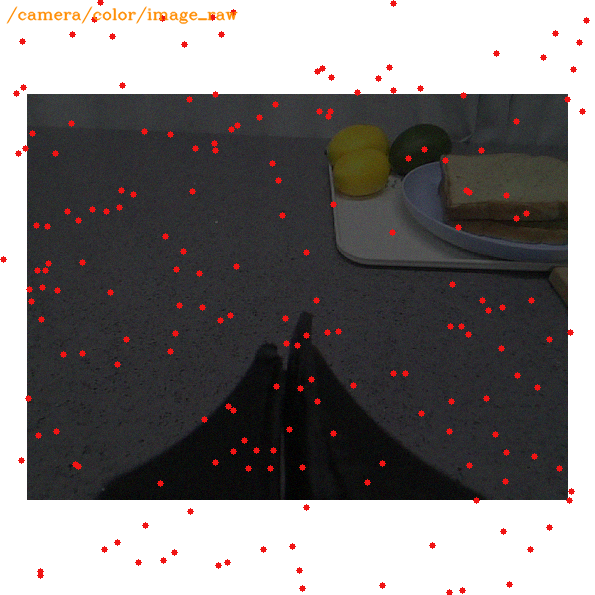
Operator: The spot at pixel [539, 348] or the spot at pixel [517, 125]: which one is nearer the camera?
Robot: the spot at pixel [539, 348]
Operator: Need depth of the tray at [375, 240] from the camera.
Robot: 48.7cm
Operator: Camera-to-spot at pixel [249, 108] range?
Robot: 69.8cm
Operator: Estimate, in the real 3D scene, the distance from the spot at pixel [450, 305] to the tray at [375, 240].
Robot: 11.7cm
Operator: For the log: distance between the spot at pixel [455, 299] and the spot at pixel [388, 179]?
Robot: 25.0cm
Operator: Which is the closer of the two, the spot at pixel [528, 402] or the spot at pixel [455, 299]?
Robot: the spot at pixel [528, 402]
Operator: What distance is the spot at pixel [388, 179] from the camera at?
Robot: 60.5cm
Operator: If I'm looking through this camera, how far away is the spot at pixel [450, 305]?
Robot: 41.0cm
